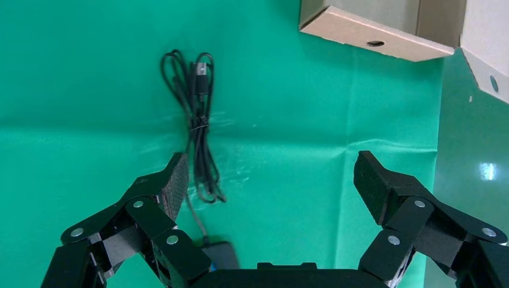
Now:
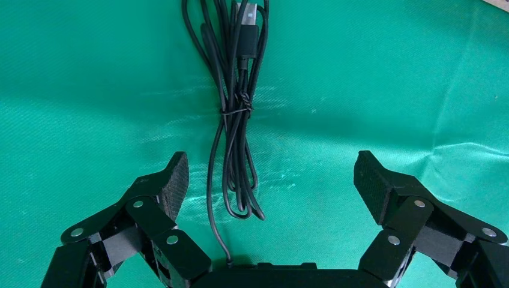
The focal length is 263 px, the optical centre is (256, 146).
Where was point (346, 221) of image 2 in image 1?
[292, 205]
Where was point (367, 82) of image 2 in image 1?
[288, 103]
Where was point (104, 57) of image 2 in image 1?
[112, 101]
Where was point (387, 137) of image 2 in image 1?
[311, 139]
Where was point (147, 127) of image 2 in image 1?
[141, 144]
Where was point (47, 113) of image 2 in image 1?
[76, 138]
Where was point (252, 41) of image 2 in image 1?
[205, 84]
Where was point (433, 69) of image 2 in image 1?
[335, 91]
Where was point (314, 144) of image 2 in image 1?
[258, 148]
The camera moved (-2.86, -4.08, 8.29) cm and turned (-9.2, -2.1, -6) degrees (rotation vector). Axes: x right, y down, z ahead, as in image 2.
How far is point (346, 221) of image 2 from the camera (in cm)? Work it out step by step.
Same point in image 1: (292, 205)
Lens distortion: small
Corrected for the turn = (292, 205) rotated by (9.2, 2.1, 6) degrees = (297, 166)
Disparity in y = 166 - 221 = -55 px
Pixels from centre = 166 - 146 = 20 px
Depth = (focal length × move down - pixels from centre × move ahead) / disparity = (263 × (-4.08) - 20 × 8.29) / (-55) = (-1073.04 - 165.8) / (-55) = -1238.84 / (-55) = 22.5 cm
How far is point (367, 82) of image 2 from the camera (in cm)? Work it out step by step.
Same point in image 1: (288, 103)
Lens distortion: small
Corrected for the turn = (288, 103) rotated by (9.2, 2.1, 6) degrees = (306, 62)
Disparity in x = 306 - 367 = -61 px
Pixels from centre = 306 - 256 = 50 px
Depth = (focal length × move right - pixels from centre × move ahead) / disparity = (263 × (-2.86) - 50 × 8.29) / (-61) = (-752.18 - 414.5) / (-61) = -1166.68 / (-61) = 19.1 cm
